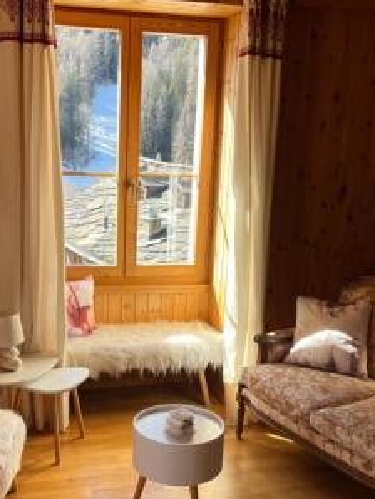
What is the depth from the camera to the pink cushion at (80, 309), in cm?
371.7
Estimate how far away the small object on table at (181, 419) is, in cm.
250.2
